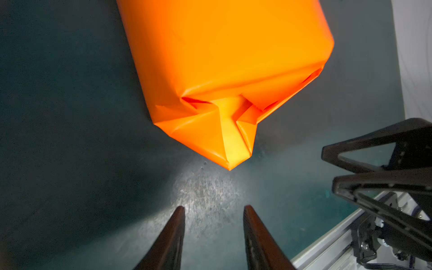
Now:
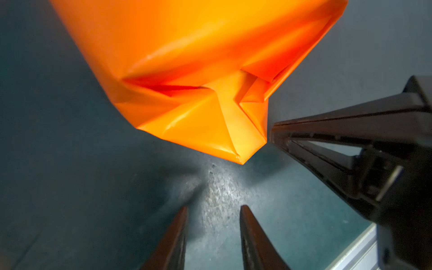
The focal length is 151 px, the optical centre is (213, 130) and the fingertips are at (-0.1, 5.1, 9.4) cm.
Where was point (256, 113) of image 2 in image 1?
[248, 131]
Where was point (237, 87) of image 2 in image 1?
[234, 108]
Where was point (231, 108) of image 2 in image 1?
[228, 123]
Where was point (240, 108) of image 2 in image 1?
[235, 125]
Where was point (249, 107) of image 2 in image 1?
[243, 126]
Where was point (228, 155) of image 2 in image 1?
[220, 160]
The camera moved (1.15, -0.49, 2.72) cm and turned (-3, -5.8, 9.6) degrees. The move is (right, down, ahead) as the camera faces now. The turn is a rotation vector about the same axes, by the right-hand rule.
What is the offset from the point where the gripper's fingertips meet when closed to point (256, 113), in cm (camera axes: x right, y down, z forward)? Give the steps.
In image 1: (248, 131)
Lens distortion: small
Without the rotation = (248, 131) rotated by (3, 5.8, -9.6) degrees = (264, 116)
Shift in x = 264 - 256 = 8 px, too small to triangulate
Depth by eye ≈ 12.7 cm
Right of the camera = (x - centre x) * depth / focal length = (256 - 213) * 12.7 / 151 = 3.6 cm
Down from the camera = (y - centre y) * depth / focal length = (113 - 130) * 12.7 / 151 = -1.4 cm
Offset = (right, down, depth) - fingertips = (3.6, -1.4, 12.7) - (-0.1, 5.1, 9.4) = (3.7, -6.5, 3.3) cm
Between the fingers? no
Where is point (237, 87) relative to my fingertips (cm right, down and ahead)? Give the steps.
In image 1: (234, 108)
Lens distortion: small
Without the rotation = (234, 108) rotated by (3, 5.8, -9.6) degrees = (245, 95)
Shift in x = 245 - 237 = 8 px, too small to triangulate
Depth by eye ≈ 12.5 cm
Right of the camera ≈ 1.9 cm
Down from the camera ≈ -3.3 cm
Offset = (right, down, depth) - fingertips = (1.9, -3.3, 12.5) - (-0.1, 5.1, 9.4) = (2.0, -8.4, 3.1) cm
Between the fingers? no
